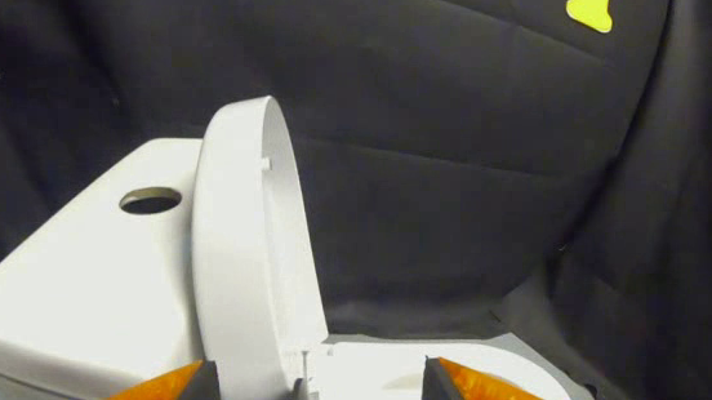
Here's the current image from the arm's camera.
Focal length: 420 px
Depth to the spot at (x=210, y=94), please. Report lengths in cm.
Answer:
The camera is 74.6 cm from the spot at (x=210, y=94).
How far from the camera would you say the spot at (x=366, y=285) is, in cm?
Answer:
109.6 cm from the camera.
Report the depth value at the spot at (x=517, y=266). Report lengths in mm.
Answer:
It's 1195 mm away.
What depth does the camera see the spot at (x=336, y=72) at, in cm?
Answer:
I'd estimate 77.4 cm.
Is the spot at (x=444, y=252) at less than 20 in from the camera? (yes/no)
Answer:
no
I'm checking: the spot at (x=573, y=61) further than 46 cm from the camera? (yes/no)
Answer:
yes
